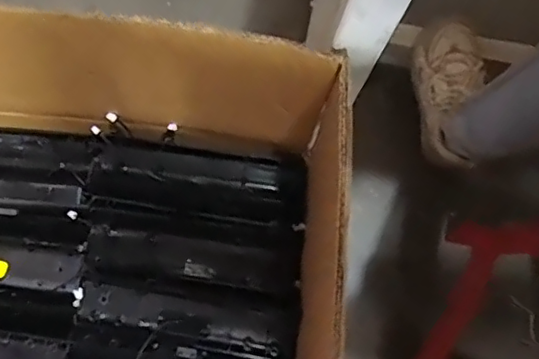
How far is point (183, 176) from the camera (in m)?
0.723
